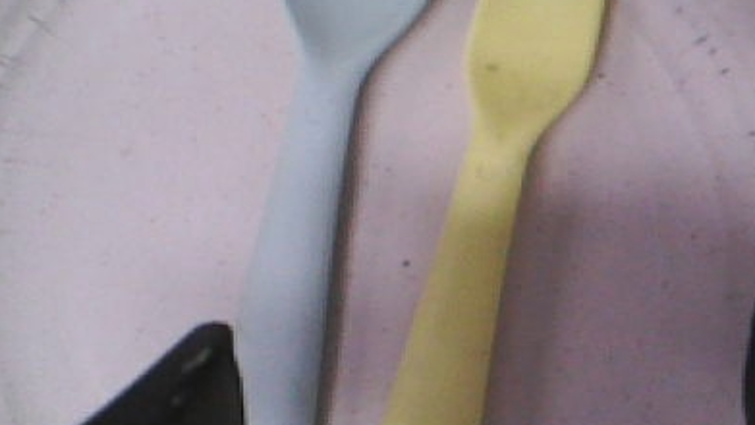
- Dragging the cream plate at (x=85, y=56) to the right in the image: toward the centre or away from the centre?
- toward the centre
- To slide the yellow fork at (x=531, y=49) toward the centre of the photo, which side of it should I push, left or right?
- right
